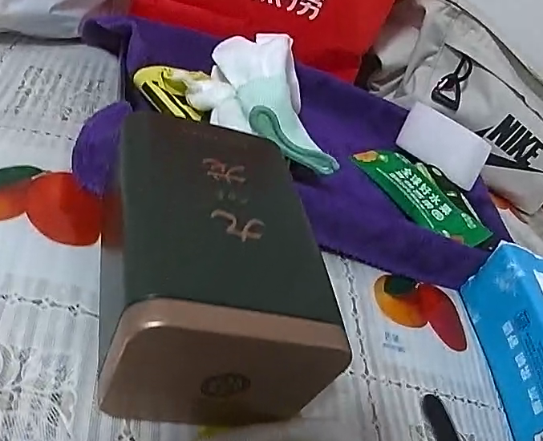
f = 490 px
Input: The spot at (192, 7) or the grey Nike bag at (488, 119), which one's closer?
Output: The spot at (192, 7).
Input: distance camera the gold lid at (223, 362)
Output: 15.2cm.
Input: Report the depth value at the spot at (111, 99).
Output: 33.1cm.
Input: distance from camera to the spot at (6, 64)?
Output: 32.0cm.
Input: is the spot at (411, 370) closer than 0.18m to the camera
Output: No.
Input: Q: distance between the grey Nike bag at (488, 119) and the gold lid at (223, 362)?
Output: 47.2cm.
